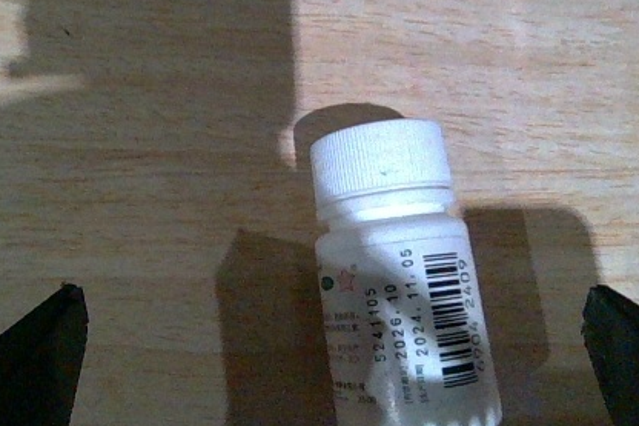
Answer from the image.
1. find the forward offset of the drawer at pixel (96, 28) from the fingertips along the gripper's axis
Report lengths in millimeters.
Approx. 64 mm.
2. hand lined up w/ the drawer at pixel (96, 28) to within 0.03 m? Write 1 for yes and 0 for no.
0
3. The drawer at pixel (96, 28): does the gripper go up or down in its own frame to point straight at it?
Up.
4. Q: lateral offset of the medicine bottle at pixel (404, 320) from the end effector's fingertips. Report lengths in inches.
0.5 in right.
